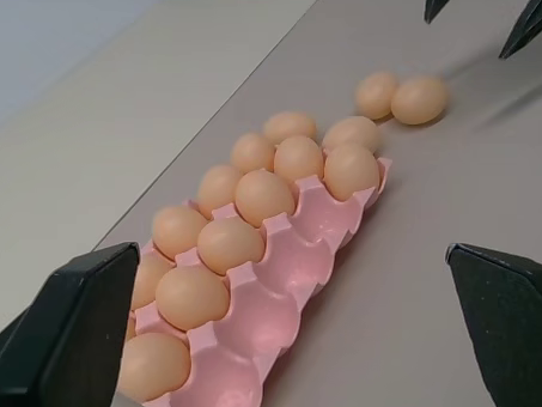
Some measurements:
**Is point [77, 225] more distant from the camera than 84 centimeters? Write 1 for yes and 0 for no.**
0

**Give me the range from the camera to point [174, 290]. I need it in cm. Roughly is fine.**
27 centimeters

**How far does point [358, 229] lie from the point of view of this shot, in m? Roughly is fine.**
0.33 meters

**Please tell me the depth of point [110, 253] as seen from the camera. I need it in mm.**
90 millimeters

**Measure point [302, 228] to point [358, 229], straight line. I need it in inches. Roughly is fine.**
2 inches

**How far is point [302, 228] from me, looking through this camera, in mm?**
314 millimeters

